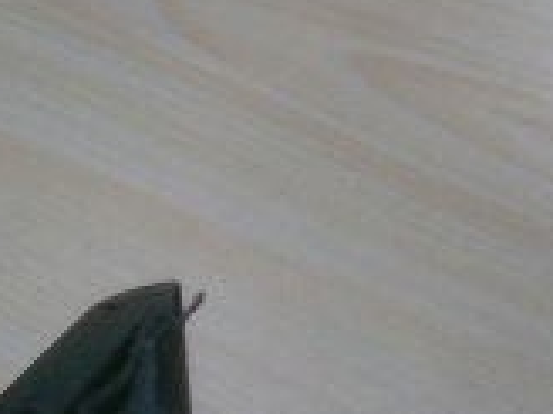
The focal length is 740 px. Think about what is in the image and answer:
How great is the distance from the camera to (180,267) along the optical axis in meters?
0.171

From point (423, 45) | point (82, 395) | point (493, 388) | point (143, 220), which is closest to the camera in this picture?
point (82, 395)

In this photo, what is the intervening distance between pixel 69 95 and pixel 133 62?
0.066 ft

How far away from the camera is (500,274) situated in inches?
6.04

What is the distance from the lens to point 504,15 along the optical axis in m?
0.207

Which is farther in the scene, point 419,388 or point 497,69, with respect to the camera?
point 497,69

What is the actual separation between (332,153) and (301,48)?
4.2 cm

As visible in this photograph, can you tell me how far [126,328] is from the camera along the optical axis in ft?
0.281

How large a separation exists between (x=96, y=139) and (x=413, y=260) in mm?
93

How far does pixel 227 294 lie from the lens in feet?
0.537

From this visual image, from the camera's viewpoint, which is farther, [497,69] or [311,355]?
[497,69]

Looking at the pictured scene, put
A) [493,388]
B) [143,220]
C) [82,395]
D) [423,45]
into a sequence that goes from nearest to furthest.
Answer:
[82,395]
[493,388]
[143,220]
[423,45]

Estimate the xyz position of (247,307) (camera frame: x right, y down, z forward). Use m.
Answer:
(-0.006, 0.022, 0.160)

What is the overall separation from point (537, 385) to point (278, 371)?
52 mm

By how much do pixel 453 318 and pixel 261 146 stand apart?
6.9cm

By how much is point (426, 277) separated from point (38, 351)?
85mm

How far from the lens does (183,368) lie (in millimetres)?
97

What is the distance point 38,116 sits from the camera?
0.698 feet

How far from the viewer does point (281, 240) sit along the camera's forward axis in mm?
170

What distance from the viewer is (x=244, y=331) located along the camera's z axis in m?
0.157

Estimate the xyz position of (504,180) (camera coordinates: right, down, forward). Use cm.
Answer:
(5.4, -0.6, 17.0)

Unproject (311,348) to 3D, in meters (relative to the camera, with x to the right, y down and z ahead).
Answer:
(0.008, 0.029, 0.151)

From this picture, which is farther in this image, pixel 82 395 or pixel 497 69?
pixel 497 69
